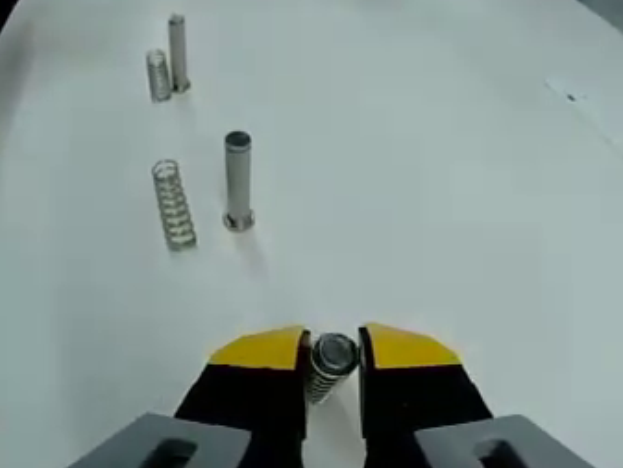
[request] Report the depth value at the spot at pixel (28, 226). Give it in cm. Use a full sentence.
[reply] The spot at pixel (28, 226) has a depth from the camera of 18.0cm.
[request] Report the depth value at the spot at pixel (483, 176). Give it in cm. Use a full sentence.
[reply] The spot at pixel (483, 176) has a depth from the camera of 25.5cm.
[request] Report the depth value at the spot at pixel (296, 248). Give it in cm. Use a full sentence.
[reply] The spot at pixel (296, 248) has a depth from the camera of 20.2cm.
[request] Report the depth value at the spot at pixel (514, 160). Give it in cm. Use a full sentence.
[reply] The spot at pixel (514, 160) has a depth from the camera of 27.2cm.
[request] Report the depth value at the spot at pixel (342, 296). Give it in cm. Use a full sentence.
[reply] The spot at pixel (342, 296) has a depth from the camera of 18.9cm.
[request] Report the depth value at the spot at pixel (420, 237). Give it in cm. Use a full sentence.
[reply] The spot at pixel (420, 237) has a depth from the camera of 21.7cm.
